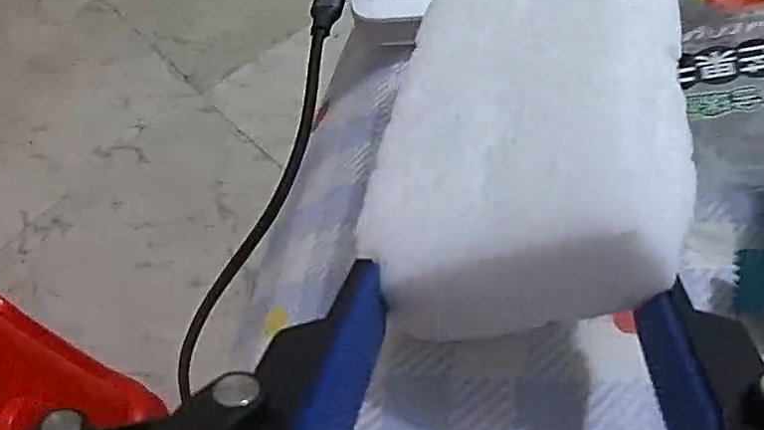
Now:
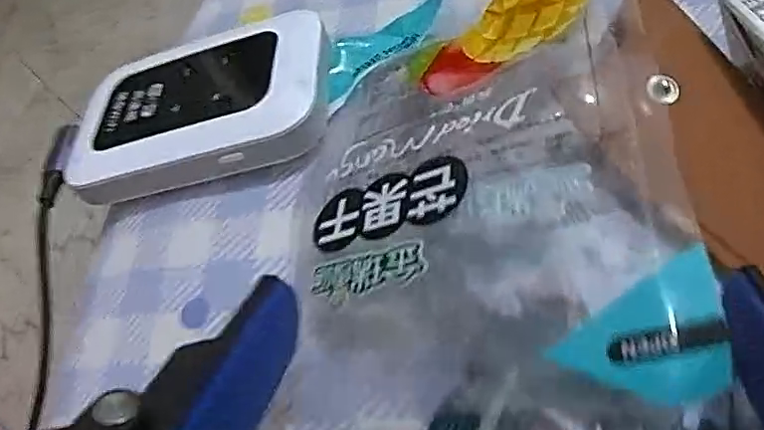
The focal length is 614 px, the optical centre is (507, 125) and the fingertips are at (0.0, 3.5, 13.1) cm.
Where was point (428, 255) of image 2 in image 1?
out of view
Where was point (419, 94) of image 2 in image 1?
[708, 5]
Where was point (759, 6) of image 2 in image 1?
out of view
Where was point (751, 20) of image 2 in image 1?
out of view
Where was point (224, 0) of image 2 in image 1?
out of view
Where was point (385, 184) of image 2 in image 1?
[713, 52]
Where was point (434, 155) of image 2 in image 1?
[751, 38]
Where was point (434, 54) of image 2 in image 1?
out of view
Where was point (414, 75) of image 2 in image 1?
out of view
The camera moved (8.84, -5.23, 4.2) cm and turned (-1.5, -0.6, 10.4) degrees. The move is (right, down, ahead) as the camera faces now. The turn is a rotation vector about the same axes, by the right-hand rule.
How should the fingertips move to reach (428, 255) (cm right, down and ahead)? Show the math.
Match in image 1: out of view, so can't triangulate
Depth ≈ 12.2 cm
Right of the camera = (x - centre x) × depth / focal length = (428 - 507) × 12.2 / 614 = -1.6 cm
Down from the camera = (y - centre y) × depth / focal length = (255 - 125) × 12.2 / 614 = 2.6 cm
Offset = (right, down, depth) - fingertips = (-1.6, 2.6, 12.2) - (0.0, 3.5, 13.1) = (-1.6, -0.9, -0.9) cm
Would the fingertips close on that exact spot? maybe
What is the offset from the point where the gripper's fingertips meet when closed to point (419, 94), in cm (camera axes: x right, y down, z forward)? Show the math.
Match in image 1: (708, 5)
Lens distortion: small
Corrected for the turn = (708, 5) rotated by (1.5, 0.6, -10.4) degrees = (690, -47)
Disparity in x = 690 - 419 = 271 px
Pixels from centre = 690 - 507 = 183 px
Depth = (focal length × move right - pixels from centre × move ahead) / disparity = (614 × 8.84 - 183 × 4.2) / 271 = (5427.76 - 768.6) / 271 = 4659.16 / 271 = 17.2 cm
Right of the camera = (x - centre x) × depth / focal length = (419 - 507) × 17.2 / 614 = -2.5 cm
Down from the camera = (y - centre y) × depth / focal length = (94 - 125) × 17.2 / 614 = -0.9 cm
Offset = (right, down, depth) - fingertips = (-2.5, -0.9, 17.2) - (0.0, 3.5, 13.1) = (-2.5, -4.4, 4.1) cm
Would the fingertips close on that exact spot? no
